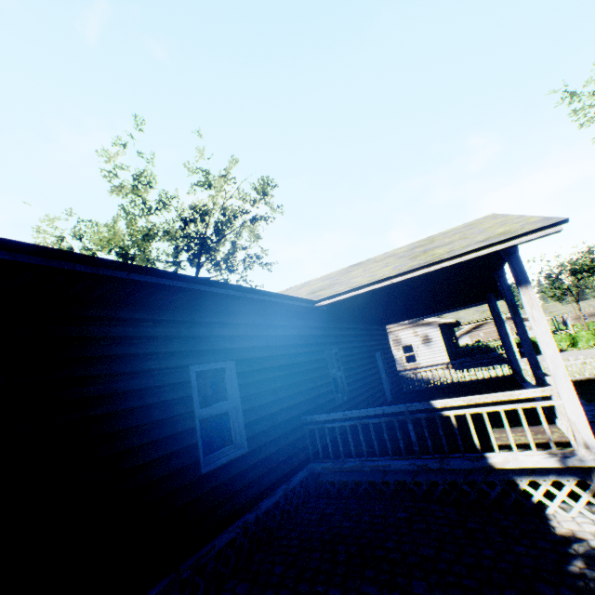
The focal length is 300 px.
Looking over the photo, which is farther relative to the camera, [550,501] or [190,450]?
[550,501]

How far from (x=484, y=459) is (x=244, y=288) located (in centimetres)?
492

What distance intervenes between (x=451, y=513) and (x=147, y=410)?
5.13 metres

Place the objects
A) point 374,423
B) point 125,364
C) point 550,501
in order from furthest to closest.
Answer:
point 374,423 > point 550,501 > point 125,364

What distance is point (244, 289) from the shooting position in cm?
445

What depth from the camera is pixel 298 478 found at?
6078mm

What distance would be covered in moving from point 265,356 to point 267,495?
8.39 feet

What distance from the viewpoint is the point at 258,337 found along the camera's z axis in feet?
21.3

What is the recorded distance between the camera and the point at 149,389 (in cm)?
410

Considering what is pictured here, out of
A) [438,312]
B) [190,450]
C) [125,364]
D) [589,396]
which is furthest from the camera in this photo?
[438,312]

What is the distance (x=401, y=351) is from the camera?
2347 cm

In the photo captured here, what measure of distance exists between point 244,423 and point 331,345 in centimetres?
468

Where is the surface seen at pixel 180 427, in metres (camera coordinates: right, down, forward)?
(-1.70, 1.89, 4.33)

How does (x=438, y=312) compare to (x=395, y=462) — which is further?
(x=438, y=312)

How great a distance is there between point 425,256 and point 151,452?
599 centimetres

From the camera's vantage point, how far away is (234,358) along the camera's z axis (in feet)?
18.6

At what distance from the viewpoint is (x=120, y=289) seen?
3.57 meters

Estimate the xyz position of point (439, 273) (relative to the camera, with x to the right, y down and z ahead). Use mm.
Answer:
(3005, -502, 6305)

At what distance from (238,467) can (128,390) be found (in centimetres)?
234

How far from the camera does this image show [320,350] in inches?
346

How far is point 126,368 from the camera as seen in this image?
12.9 feet

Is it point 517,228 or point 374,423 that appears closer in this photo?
point 517,228

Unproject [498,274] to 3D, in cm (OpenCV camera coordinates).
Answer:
(494, -56, 730)
